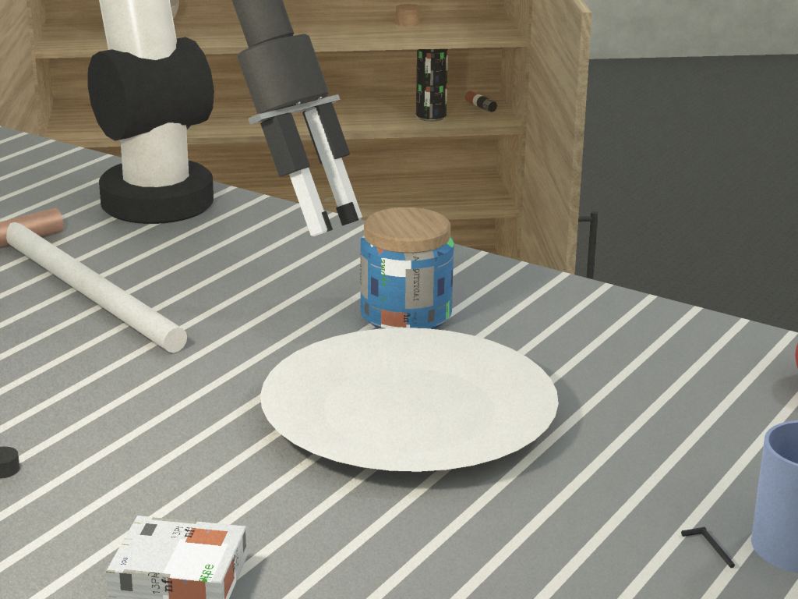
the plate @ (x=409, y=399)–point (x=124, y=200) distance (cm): 51
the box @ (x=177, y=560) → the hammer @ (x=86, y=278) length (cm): 51
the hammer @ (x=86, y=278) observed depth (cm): 150
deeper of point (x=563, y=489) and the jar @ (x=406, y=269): jar @ (x=406, y=269)
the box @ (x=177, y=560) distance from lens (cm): 106
